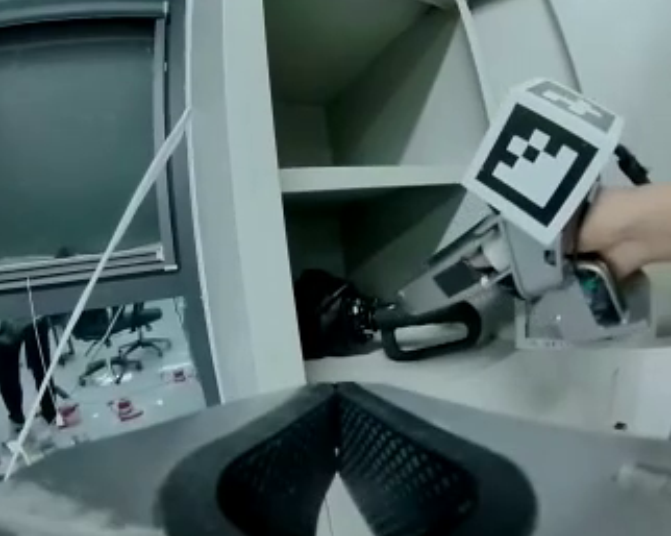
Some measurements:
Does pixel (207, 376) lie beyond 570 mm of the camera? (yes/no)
Yes.

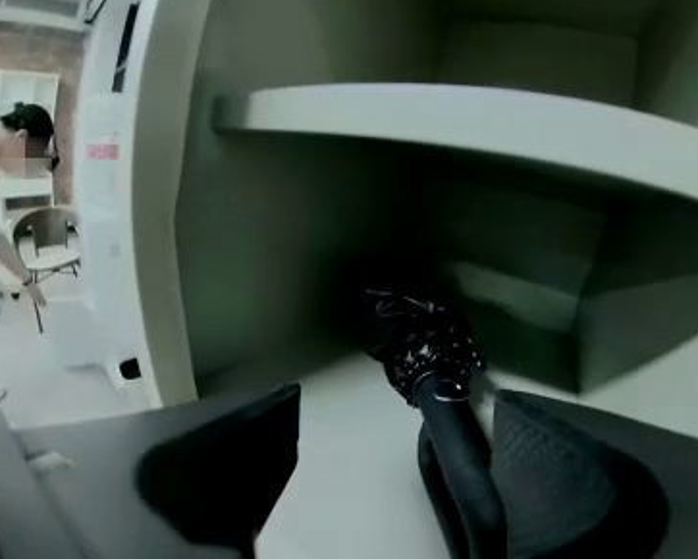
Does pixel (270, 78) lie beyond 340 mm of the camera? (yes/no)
No.

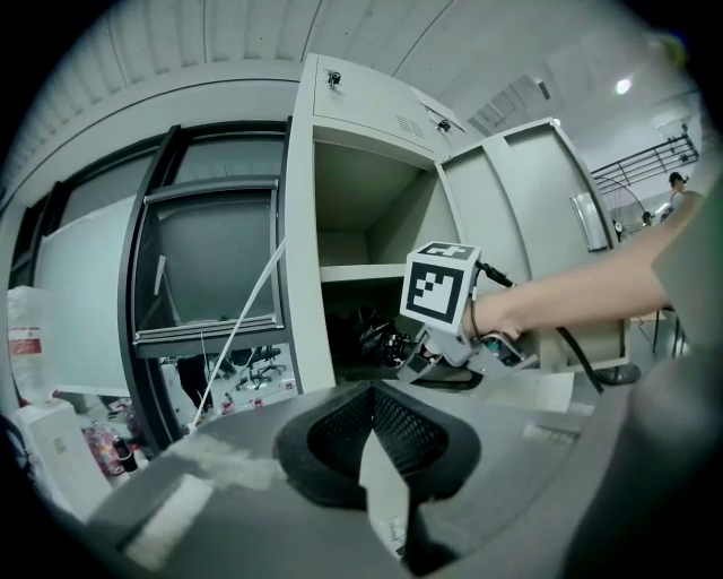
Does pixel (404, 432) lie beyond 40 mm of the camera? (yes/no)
Yes.

